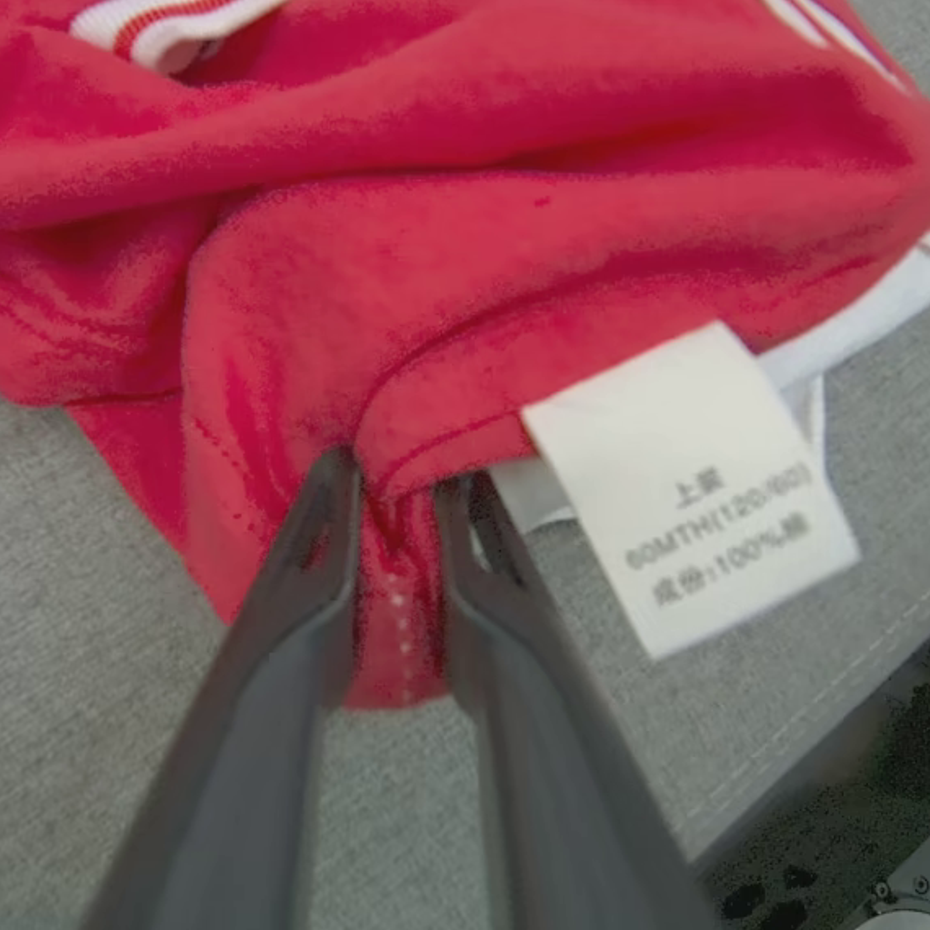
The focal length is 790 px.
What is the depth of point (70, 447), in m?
0.146
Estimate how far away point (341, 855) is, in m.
0.146
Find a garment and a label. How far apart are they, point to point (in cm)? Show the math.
Garment: at (473, 198), depth ≈ 10.4 cm
Label: at (690, 488), depth ≈ 8.8 cm
Difference in the image plane ≈ 4.3 cm
Depth difference = 10.4 - 8.8 = 1.6 cm
Straight-line distance = √(difference in the image plane² + depth difference²) = √(4.3² + 1.6²) = 4.6 cm
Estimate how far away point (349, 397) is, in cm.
10.1
